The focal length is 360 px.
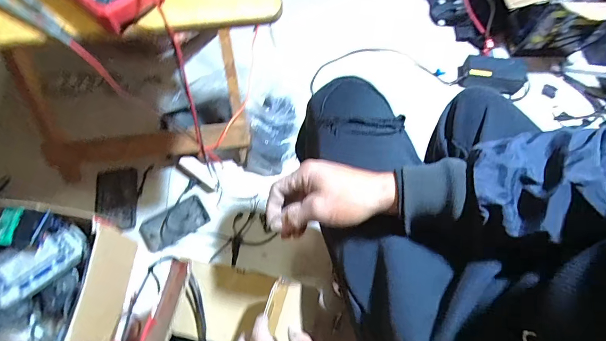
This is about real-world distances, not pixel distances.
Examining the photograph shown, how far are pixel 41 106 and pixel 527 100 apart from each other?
4.097 feet

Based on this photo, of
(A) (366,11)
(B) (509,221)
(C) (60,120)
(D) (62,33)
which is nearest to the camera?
(B) (509,221)

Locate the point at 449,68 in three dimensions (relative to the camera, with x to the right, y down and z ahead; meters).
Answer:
(0.446, -0.309, 1.095)

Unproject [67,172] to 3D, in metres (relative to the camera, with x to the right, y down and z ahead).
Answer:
(-0.580, 0.006, 0.888)

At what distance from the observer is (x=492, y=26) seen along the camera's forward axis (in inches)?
41.80

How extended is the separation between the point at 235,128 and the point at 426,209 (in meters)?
0.590

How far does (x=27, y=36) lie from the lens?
0.407m

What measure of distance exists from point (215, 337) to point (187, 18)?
44.9 cm

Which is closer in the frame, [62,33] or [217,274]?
[62,33]

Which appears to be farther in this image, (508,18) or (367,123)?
(508,18)

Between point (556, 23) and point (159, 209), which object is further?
point (556, 23)

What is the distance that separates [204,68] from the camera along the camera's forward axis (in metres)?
1.045

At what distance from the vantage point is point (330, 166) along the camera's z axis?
0.409 m

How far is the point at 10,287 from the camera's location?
0.650 meters

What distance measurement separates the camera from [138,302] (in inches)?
31.35

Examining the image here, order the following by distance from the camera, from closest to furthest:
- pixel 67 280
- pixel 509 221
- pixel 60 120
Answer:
1. pixel 509 221
2. pixel 67 280
3. pixel 60 120

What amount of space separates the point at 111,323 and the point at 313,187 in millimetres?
544

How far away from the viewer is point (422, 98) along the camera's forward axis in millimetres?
1152

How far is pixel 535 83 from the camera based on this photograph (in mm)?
1041

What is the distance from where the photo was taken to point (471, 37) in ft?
3.614

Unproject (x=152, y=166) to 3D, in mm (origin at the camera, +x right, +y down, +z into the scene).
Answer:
(-383, -10, 917)

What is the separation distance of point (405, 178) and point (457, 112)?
0.314 meters

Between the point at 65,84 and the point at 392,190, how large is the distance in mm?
982
